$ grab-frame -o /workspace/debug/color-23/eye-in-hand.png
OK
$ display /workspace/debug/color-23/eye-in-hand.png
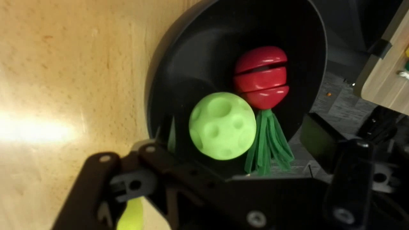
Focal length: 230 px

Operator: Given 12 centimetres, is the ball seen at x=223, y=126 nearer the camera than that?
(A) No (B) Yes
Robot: A
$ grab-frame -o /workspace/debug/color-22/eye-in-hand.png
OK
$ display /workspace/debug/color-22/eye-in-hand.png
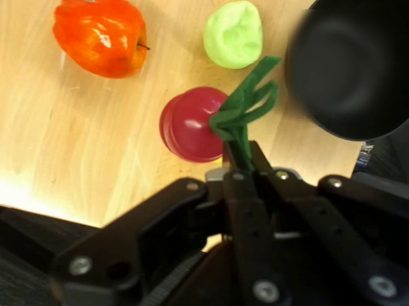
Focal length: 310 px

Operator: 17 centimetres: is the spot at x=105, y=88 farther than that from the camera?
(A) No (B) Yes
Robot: B
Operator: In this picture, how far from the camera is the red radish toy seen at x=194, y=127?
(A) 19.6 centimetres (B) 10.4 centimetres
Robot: A
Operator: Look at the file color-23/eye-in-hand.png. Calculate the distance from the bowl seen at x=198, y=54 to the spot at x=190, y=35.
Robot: 2.1 centimetres
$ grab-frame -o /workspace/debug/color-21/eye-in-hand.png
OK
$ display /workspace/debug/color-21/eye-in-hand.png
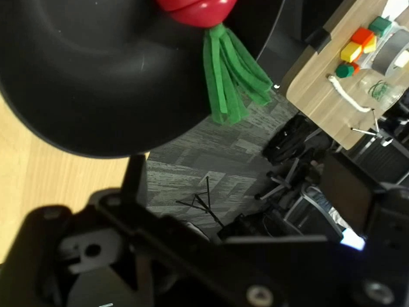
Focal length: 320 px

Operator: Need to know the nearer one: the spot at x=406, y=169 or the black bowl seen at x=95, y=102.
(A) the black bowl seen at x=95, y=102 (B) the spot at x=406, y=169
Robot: A
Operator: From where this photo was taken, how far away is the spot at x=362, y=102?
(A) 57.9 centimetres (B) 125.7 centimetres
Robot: B
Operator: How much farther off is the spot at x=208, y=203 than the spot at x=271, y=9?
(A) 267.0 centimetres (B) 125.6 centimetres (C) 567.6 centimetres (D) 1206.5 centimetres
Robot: A
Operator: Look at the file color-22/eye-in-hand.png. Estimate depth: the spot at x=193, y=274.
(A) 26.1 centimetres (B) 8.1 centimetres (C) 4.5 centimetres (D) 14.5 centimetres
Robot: B
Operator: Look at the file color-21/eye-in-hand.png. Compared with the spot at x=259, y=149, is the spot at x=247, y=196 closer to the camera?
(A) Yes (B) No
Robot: B
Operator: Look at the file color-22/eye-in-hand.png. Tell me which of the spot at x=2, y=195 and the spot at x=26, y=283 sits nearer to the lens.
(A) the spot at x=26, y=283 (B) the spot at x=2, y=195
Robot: B
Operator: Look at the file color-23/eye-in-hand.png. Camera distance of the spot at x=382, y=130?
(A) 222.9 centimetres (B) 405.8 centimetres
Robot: A
